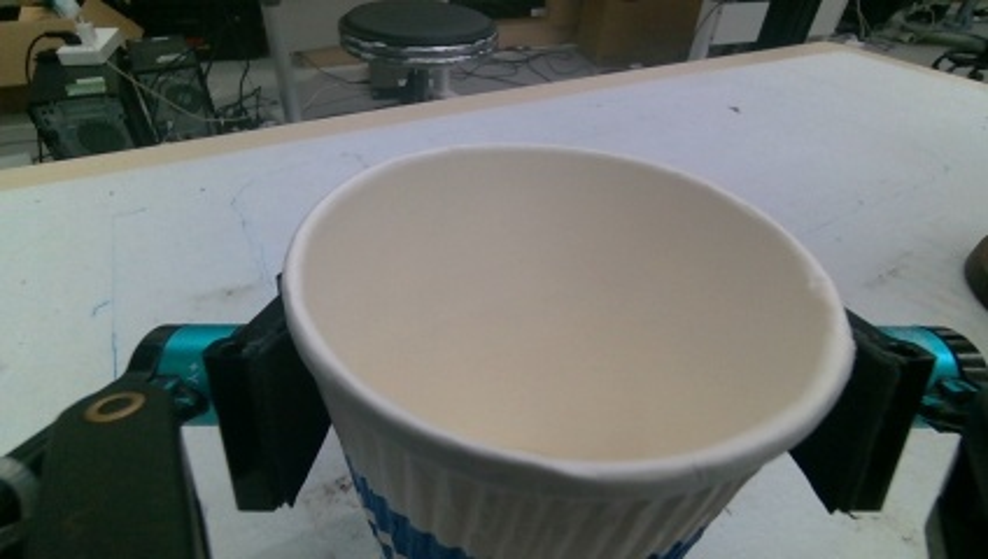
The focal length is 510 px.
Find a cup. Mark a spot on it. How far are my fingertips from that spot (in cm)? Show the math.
Where the fingertips would meet: pixel (537, 312), depth ≈ 11.4 cm
Cup: pixel (572, 331), depth ≈ 10.2 cm
Forward = object depth - fingertip depth = 10.2 - 11.4 = -1.2 cm
Right of the fingertips ≈ 0.6 cm
Down from the fingertips ≈ 0.3 cm
Distance = √(forward² + right² + down²) = √((-1.2)² + 0.6² + 0.3²) = 1.4 cm
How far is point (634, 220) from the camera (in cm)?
9.7
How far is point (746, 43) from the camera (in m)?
2.035
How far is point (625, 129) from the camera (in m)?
0.343
